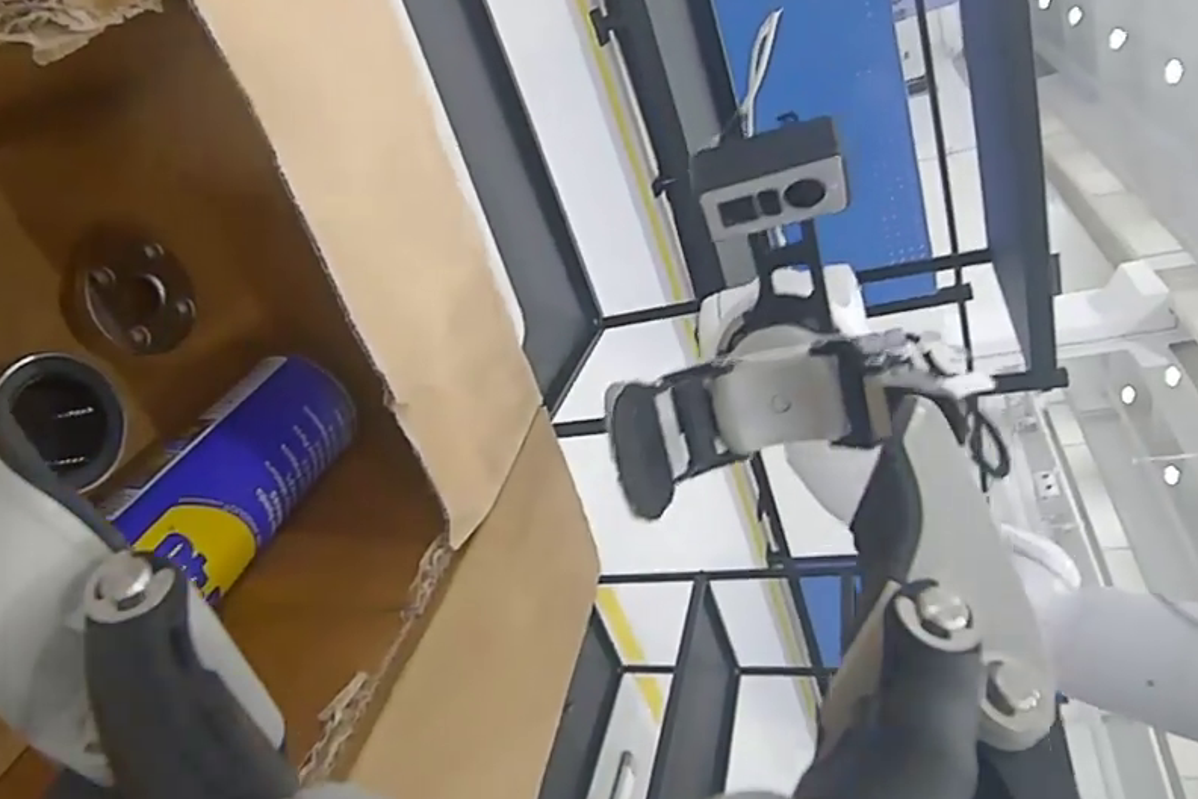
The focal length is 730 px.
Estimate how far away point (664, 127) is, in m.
0.806
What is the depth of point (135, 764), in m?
0.064
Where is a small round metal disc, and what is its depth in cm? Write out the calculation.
Location: (133, 300)
Edge pixels: (67, 268), (196, 318)
Span in the image = sqrt((196 - 67)^2 + (318 - 268)^2) = 138 px
Real span: about 6.2 cm
Distance from the camera = focal length * real span / span in the image = 730 * 6.2 / 138 = 32.8 cm
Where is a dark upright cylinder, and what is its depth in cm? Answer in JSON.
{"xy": [59, 422], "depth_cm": 26.6}
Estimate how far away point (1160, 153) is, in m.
4.704
